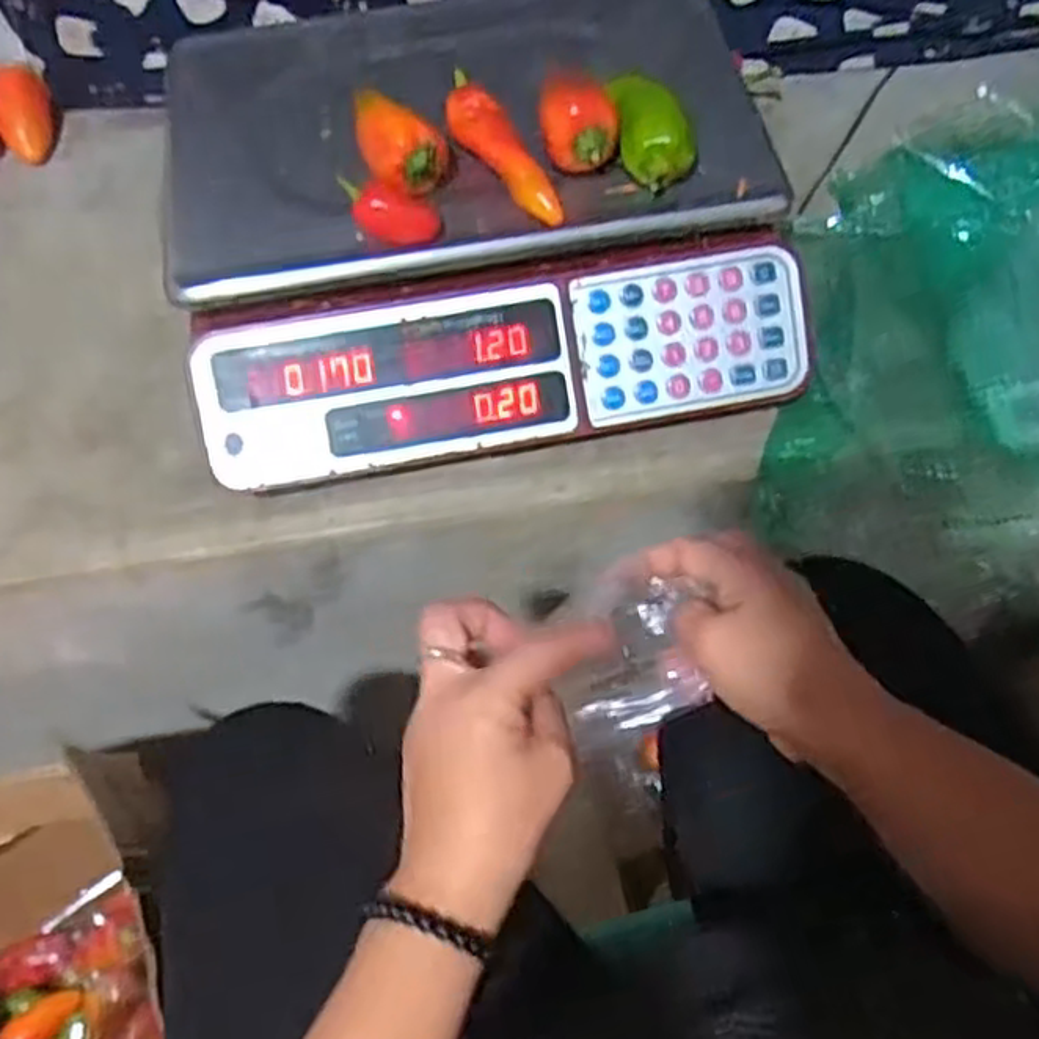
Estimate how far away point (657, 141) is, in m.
0.519
